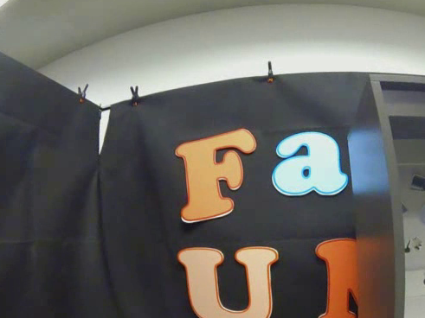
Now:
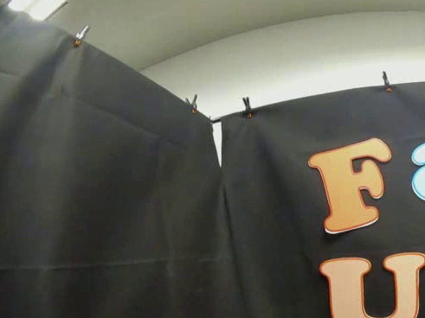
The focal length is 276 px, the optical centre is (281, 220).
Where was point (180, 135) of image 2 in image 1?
[60, 124]
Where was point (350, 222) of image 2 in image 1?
[204, 212]
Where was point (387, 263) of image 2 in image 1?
[238, 255]
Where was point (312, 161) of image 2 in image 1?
[179, 150]
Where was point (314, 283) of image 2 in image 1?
[174, 271]
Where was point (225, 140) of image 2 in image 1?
[109, 128]
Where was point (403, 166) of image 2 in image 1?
[266, 158]
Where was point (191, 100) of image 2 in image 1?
[82, 90]
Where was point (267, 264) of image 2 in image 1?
[131, 250]
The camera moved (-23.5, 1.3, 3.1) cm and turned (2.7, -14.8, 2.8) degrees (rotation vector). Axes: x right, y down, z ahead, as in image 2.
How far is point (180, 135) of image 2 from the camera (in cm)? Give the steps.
Match in image 1: (60, 124)
Lens distortion: too large to triangulate
Estimated depth ≈ 79.2 cm
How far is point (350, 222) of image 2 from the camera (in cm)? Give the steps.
Match in image 1: (204, 212)
Lens distortion: small
Corrected for the turn = (204, 212) rotated by (-2.7, 14.8, -2.8) degrees = (277, 227)
Parallax in x = 277 - 350 = -73 px
Pixels from centre = 277 - 281 = -4 px
Depth = (focal length × move right - pixels from centre × move ahead) / parallax = (276 × (-23.5) - (-4) × 3.1) / (-73) = (-6486 - (-12.4)) / (-73) = -6473.6 / (-73) = 88.7 cm
